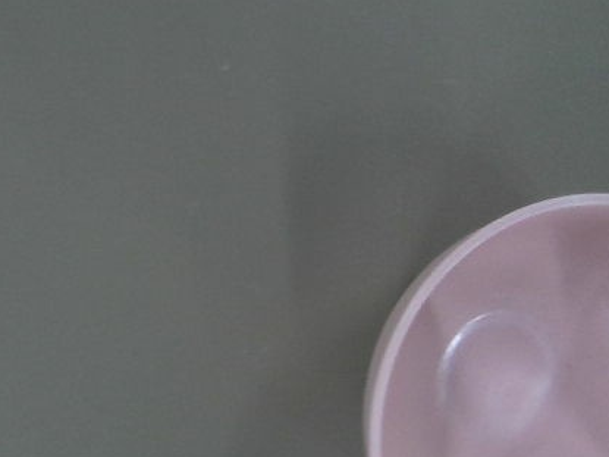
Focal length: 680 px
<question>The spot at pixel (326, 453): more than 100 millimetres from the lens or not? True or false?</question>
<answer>True.</answer>
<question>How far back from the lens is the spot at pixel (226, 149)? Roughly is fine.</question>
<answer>The spot at pixel (226, 149) is at a depth of 223 millimetres.</answer>
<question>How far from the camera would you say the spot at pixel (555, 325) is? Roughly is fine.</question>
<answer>The camera is separated from the spot at pixel (555, 325) by 243 millimetres.</answer>
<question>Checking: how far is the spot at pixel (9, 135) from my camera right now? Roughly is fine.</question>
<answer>The z-distance from the camera to the spot at pixel (9, 135) is 214 millimetres.</answer>
